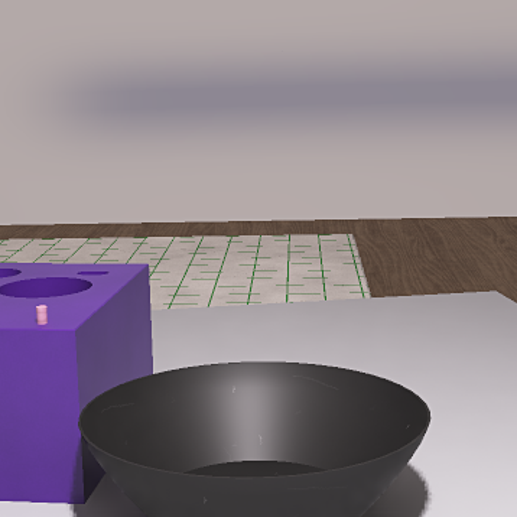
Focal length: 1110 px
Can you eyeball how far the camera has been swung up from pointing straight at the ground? Approx. 79 deg
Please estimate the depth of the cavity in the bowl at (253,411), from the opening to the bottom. Approx. 37 millimeters
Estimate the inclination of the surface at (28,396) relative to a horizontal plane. Approx. 90 deg
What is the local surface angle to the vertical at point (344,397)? Approx. 31 deg
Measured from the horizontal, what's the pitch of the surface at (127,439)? Approx. 55 deg
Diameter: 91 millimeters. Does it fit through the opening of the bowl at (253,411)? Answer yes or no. Yes
